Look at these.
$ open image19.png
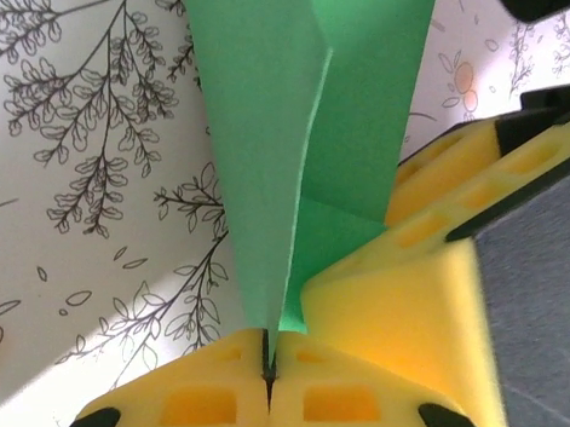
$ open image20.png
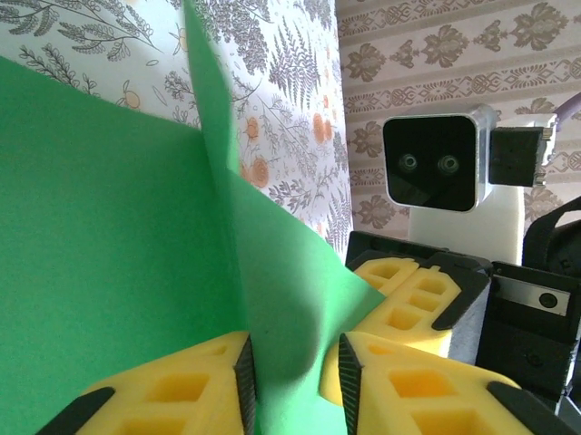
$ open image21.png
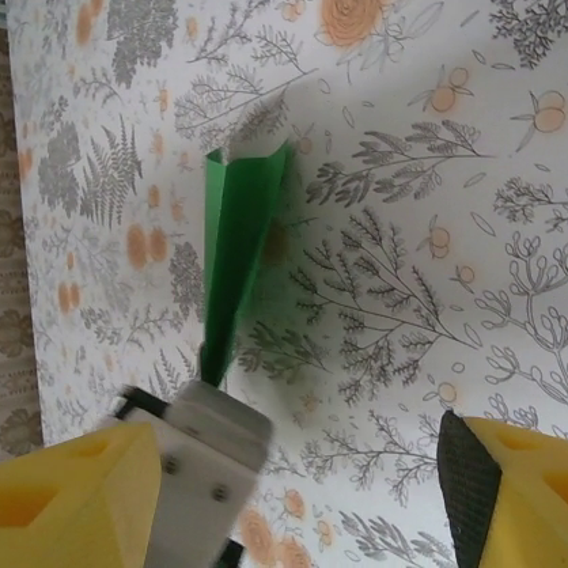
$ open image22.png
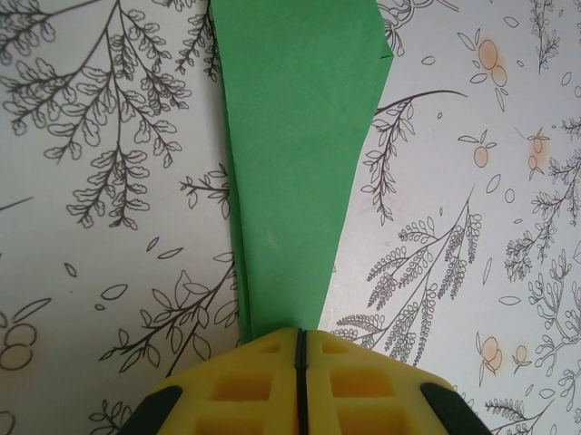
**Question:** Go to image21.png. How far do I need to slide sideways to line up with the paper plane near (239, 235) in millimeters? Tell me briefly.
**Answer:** Roughly 34mm to the left.

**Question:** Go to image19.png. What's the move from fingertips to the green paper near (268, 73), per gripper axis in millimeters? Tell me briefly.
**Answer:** 0mm to the left, 52mm up and 18mm forward, gripper frame.

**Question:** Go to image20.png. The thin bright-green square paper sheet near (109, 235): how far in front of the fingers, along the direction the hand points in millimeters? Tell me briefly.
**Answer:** I'd say 71mm.

